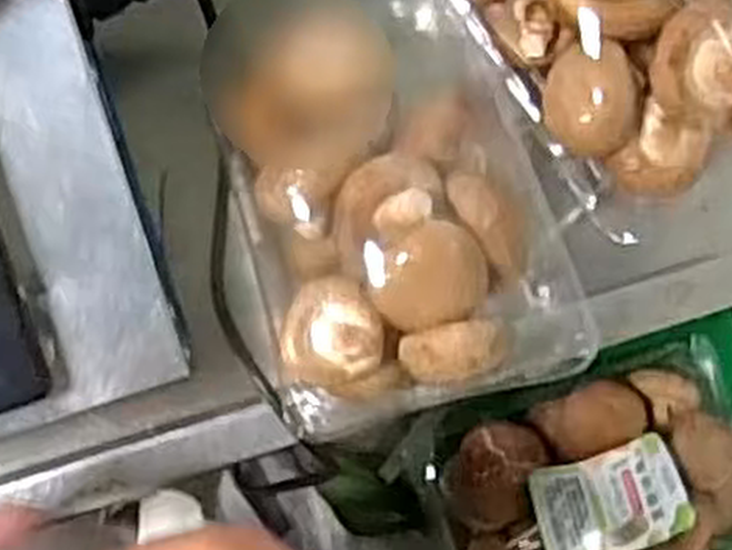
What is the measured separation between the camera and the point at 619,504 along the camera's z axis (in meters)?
0.560

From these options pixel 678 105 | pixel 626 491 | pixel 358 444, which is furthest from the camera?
pixel 358 444

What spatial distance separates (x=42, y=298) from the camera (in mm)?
414

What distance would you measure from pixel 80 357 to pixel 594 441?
0.284 m

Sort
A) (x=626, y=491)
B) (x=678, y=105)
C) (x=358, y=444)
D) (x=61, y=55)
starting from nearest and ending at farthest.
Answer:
(x=61, y=55), (x=678, y=105), (x=626, y=491), (x=358, y=444)

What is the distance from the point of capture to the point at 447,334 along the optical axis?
1.426 ft

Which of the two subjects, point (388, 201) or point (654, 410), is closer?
point (388, 201)

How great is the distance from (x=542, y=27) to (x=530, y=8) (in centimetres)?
1.1

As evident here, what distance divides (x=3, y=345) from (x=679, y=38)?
293 millimetres

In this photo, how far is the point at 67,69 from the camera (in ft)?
1.351

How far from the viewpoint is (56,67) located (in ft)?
1.349

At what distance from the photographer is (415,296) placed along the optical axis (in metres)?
0.437

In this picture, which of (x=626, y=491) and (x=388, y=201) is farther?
(x=626, y=491)

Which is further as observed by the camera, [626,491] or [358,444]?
[358,444]

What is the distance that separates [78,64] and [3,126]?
0.035 metres

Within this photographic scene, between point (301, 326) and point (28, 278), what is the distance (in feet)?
0.333

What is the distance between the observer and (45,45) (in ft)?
1.348

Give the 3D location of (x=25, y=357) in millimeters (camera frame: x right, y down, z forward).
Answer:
(-119, 29, 400)

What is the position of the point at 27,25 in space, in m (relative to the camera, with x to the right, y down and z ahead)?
(-0.121, -0.089, 0.410)

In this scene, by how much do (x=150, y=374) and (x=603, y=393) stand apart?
27.2 cm

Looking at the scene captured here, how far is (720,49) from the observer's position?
1.574 ft

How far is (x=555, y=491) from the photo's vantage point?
1.843ft

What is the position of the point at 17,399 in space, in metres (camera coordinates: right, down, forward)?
(-0.122, 0.044, 0.401)
